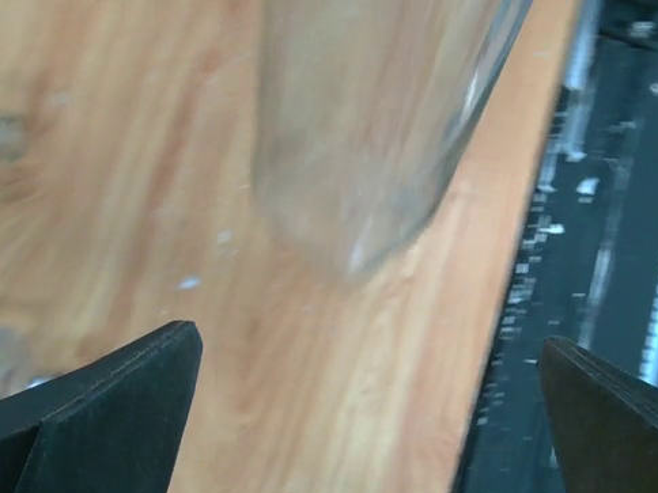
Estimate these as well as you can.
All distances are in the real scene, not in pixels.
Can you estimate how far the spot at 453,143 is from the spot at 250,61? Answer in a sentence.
The spot at 453,143 lies at a distance from the spot at 250,61 of about 0.165 meters.
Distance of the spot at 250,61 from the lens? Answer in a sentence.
Along the camera's viewing axis, the spot at 250,61 is 0.448 meters out.
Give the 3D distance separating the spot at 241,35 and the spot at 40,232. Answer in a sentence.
A string stretched from the spot at 241,35 to the spot at 40,232 would measure 0.203 meters.
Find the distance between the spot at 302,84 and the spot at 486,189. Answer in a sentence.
The spot at 302,84 and the spot at 486,189 are 0.161 meters apart.
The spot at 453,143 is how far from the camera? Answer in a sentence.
Seen from the camera, the spot at 453,143 lies at a depth of 0.453 meters.
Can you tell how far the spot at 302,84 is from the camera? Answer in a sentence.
The distance from the camera to the spot at 302,84 comes out to 0.449 meters.
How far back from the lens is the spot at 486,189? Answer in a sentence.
The spot at 486,189 appears at a camera distance of 0.450 meters.
